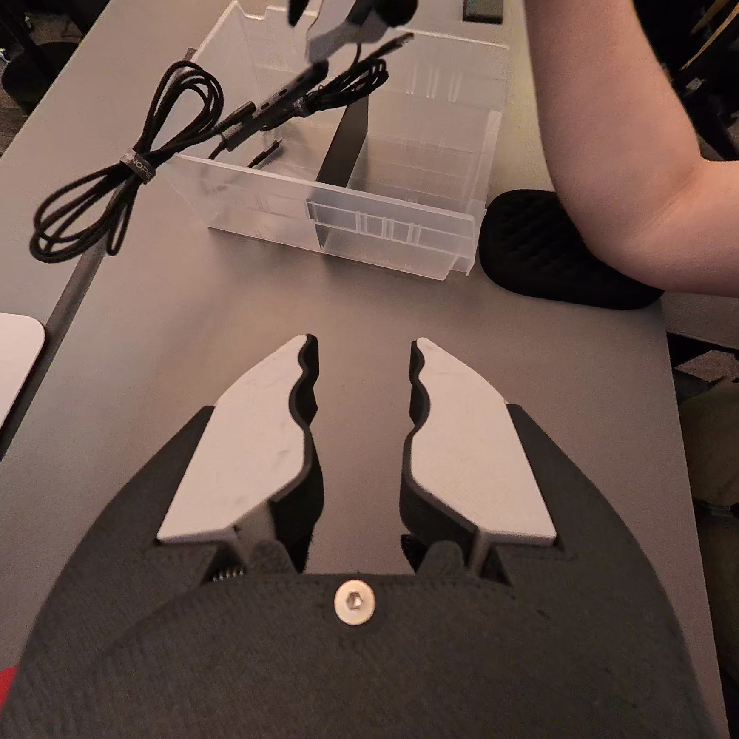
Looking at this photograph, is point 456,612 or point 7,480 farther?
point 7,480

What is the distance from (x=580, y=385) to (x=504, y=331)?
3.30 inches

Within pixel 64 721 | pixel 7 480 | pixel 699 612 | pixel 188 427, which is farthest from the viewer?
pixel 7 480

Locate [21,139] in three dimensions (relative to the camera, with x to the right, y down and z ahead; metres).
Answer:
(-0.428, -0.284, 0.412)

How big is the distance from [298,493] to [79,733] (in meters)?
0.040

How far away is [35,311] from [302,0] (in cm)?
37.1

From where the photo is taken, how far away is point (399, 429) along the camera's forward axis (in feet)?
0.995

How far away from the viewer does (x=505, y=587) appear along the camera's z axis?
0.053 metres

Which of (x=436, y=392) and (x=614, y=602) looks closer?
(x=614, y=602)

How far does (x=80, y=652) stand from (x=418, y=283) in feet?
1.123

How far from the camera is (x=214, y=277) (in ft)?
1.154

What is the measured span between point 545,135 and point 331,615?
395 millimetres

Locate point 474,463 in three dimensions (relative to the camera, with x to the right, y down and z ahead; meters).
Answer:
(0.023, 0.021, 0.076)

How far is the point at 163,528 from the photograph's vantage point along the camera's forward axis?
2.51 inches

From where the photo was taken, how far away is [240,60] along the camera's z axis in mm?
364

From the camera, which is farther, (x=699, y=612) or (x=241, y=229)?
(x=241, y=229)

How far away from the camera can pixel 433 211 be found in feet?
0.863

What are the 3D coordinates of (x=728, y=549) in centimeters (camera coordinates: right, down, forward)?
(32.1, 16.1, 31.3)

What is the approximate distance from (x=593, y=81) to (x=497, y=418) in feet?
1.063

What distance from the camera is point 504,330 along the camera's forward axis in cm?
33.6

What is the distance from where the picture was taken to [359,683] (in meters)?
0.043

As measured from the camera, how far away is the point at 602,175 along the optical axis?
29.7 cm

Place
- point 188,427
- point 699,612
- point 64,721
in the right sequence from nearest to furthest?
1. point 64,721
2. point 188,427
3. point 699,612
